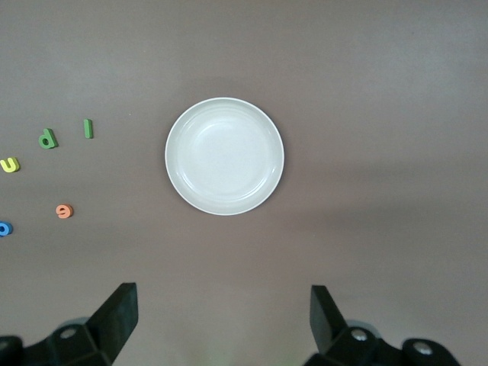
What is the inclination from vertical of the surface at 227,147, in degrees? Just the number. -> 89
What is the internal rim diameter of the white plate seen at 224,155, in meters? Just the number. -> 0.189
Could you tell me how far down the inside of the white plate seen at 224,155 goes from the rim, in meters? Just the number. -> 0.018
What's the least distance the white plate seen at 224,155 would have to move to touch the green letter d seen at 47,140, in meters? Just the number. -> 0.193
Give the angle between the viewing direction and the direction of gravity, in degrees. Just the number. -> 14
